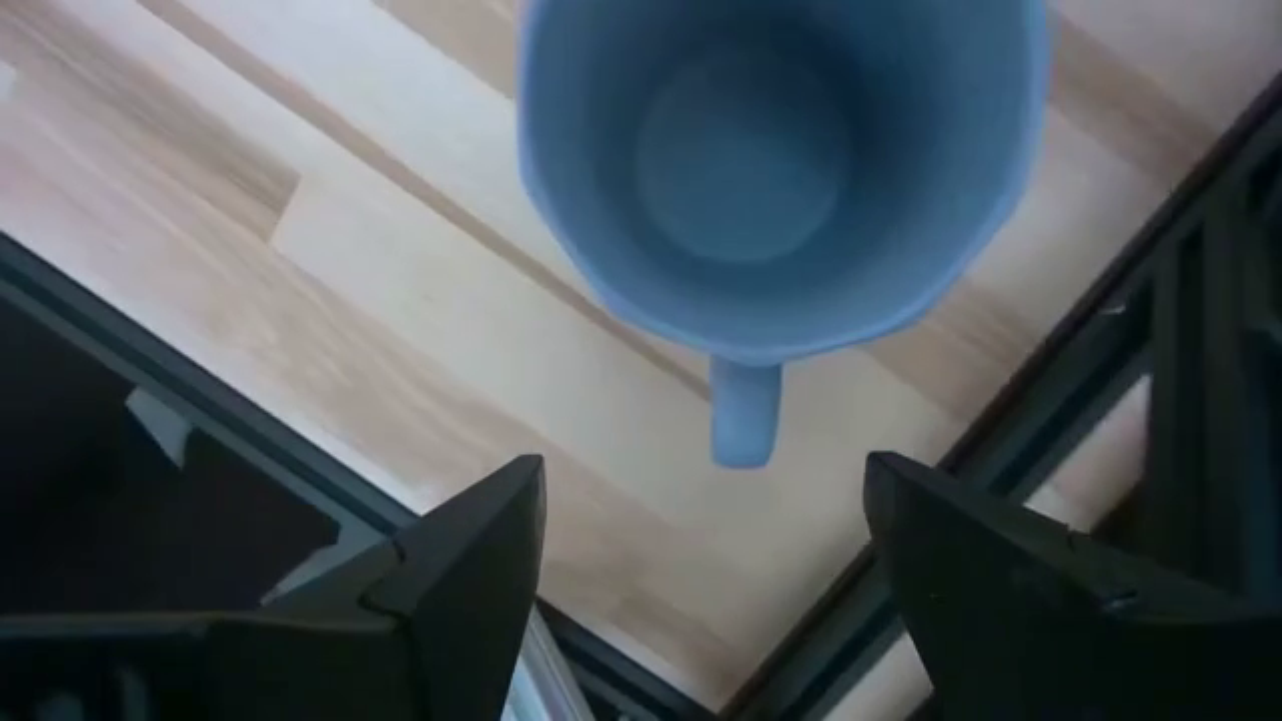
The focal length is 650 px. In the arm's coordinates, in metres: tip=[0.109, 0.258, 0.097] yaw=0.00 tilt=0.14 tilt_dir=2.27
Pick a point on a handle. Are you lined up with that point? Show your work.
Handle: pixel (746, 383)
Going straight down, the gripper lands at: (707, 425)
Error right in the image ≈ 0.007 m
Error up in the image ≈ 0.010 m
Image right, in the arm's axes = (cos(yaw), sin(yaw)) = (cos(0.00), sin(0.00)) = (1.000, 0.000)
Image up, in the arm's axes = (-sin(yaw), cos(yaw)) = (0.000, 1.000)
Move = error right × image right + error up × image up = 0.007 × (1.000, 0.000) + 0.010 × (0.000, 1.000) = (0.007, 0.010) m
New position = tip + move = (0.109, 0.258) + (0.007, 0.010) = (0.116, 0.268) m
Distance to move = √(0.007² + 0.010²) = 0.012 m
Lined up (within 0.02 m)? 0.012 < 0.02, so yes
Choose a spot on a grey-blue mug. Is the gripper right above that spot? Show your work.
Grey-blue mug: pixel (776, 143)
Going straight down, the gripper lands at: (707, 425)
Error right in the image ≈ 0.019 m
Error up in the image ≈ 0.061 m
Image right, in the arm's axes = (cos(yaw), sin(yaw)) = (cos(0.00), sin(0.00)) = (1.000, 0.000)
Image up, in the arm's axes = (-sin(yaw), cos(yaw)) = (0.000, 1.000)
Move = error right × image right + error up × image up = 0.019 × (1.000, 0.000) + 0.061 × (0.000, 1.000) = (0.019, 0.061) m
New position = tip + move = (0.109, 0.258) + (0.019, 0.061) = (0.128, 0.319) m
Distance to move = √(0.019² + 0.061²) = 0.064 m
Lined up (within 0.02 m)? 0.064 ≥ 0.02, so no
